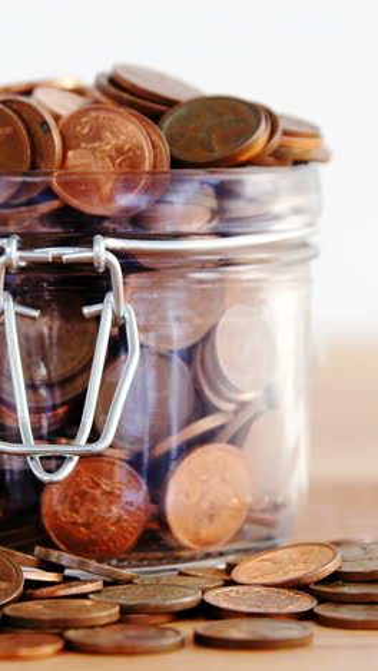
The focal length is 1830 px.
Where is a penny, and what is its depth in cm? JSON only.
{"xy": [125, 640], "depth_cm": 30.7}
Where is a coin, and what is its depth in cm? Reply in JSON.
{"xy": [254, 634], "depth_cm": 30.9}
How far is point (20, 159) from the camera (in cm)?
34.8
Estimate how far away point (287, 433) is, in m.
0.379
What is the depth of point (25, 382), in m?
0.348
